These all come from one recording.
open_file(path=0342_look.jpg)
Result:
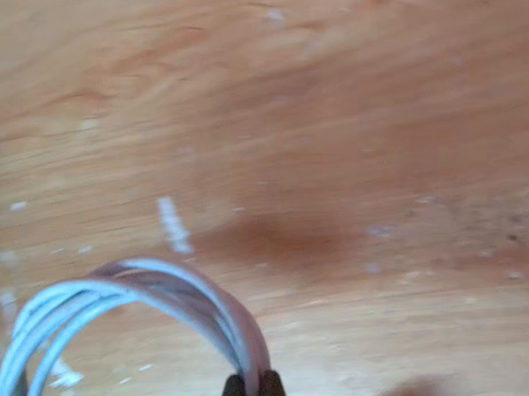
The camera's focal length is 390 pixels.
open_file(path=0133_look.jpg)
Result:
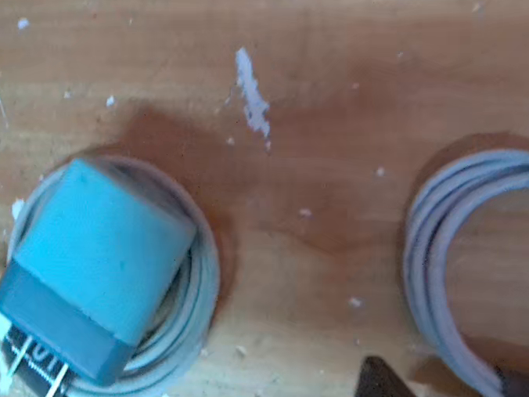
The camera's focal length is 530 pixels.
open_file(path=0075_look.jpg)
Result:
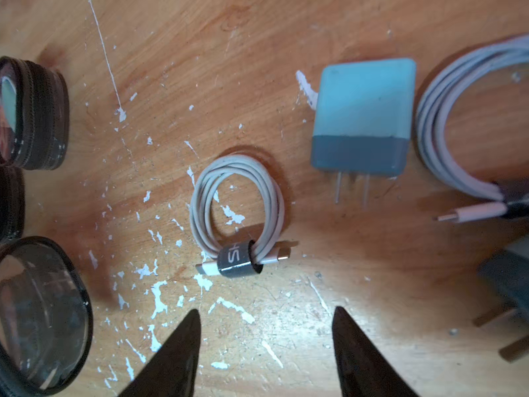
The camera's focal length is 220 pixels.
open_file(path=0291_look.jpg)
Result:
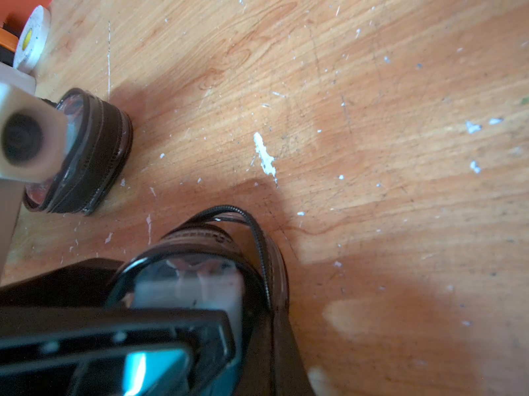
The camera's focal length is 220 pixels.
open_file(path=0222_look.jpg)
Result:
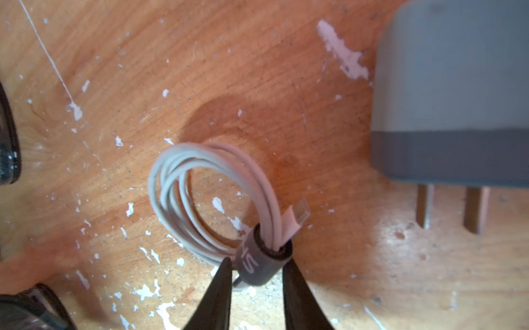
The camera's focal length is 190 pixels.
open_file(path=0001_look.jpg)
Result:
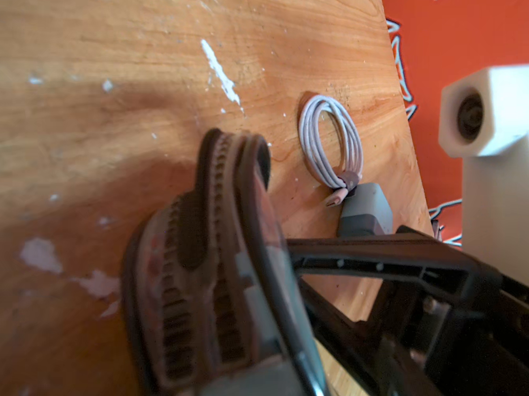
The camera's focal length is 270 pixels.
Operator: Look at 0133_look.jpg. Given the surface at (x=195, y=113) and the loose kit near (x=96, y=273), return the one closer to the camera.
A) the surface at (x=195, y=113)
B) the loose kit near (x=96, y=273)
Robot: B
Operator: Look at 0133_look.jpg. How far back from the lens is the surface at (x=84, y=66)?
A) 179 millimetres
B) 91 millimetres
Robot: A
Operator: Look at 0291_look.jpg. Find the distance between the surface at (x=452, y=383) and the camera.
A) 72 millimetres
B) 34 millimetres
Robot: A
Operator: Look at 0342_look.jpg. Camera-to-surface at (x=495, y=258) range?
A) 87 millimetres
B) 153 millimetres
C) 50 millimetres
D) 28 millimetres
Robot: B
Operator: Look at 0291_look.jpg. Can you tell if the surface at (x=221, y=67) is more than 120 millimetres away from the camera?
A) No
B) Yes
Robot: B
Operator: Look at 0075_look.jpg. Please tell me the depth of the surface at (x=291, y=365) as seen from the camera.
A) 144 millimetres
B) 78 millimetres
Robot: A
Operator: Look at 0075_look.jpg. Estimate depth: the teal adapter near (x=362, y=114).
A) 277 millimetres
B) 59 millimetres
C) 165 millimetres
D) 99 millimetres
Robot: D
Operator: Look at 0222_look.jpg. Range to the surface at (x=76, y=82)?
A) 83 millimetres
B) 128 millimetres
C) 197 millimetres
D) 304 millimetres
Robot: B
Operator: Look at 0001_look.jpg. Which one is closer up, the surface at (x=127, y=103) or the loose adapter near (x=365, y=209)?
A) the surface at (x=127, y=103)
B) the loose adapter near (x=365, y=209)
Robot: A
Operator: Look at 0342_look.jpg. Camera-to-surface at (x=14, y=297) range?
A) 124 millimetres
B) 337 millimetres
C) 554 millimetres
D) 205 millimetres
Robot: D
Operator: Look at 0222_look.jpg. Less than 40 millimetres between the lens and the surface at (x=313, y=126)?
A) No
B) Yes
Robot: A
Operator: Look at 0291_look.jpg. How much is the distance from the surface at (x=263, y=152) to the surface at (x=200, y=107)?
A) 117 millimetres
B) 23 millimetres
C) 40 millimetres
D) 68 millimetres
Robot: D
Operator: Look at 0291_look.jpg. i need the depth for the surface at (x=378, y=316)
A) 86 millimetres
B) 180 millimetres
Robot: A
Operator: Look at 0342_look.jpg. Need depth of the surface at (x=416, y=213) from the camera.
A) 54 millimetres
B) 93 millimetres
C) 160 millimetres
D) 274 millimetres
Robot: C
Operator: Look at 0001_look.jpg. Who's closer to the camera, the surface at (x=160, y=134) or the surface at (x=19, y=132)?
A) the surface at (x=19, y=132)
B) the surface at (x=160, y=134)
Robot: A
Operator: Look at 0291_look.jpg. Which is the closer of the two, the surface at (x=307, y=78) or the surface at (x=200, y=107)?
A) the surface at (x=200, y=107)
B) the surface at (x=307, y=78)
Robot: B
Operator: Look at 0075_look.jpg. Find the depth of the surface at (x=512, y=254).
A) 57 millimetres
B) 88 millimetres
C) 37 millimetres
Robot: B
